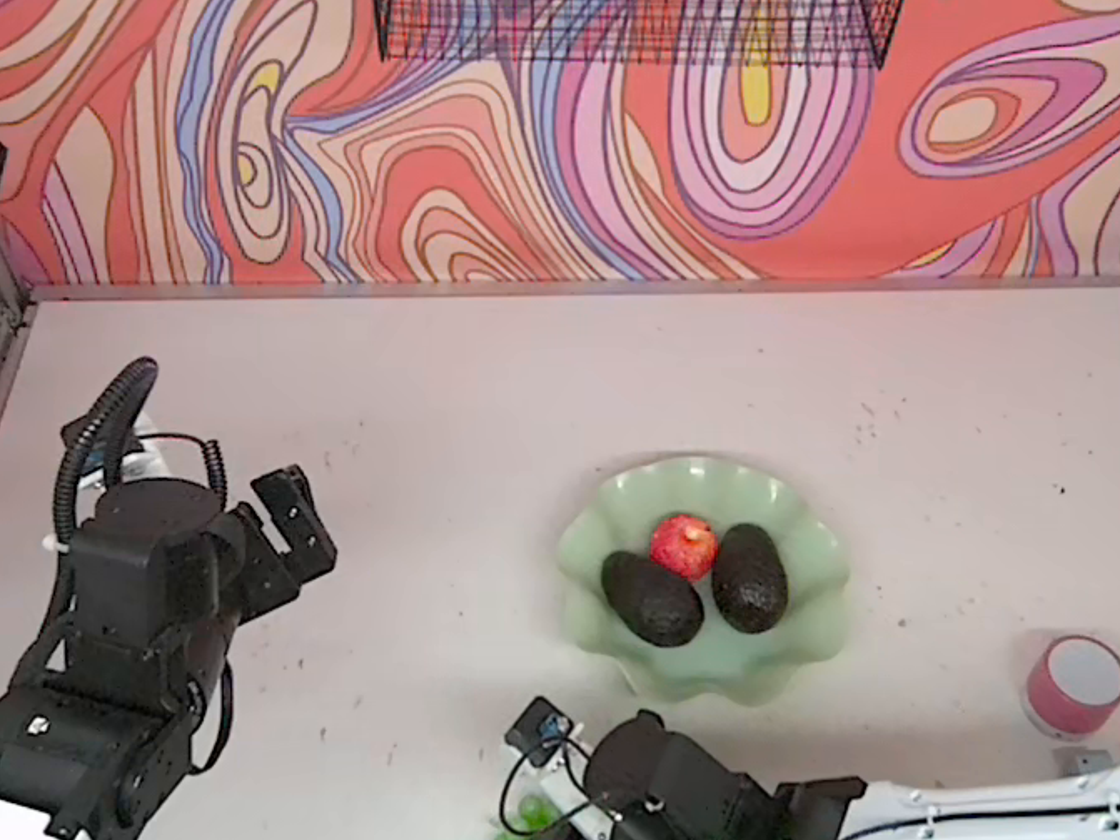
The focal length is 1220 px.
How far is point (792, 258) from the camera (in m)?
1.254
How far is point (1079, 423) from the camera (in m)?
1.140
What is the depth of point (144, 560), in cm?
54.4
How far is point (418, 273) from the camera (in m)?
1.261
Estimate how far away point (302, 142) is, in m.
1.148
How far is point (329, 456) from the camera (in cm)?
110.4
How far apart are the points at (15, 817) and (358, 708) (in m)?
0.452
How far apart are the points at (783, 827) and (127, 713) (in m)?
0.353
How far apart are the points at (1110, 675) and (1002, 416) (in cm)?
29.7
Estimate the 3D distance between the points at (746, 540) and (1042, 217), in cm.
50.6
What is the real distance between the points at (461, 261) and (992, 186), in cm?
52.9
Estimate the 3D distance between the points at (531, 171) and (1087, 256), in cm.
59.3
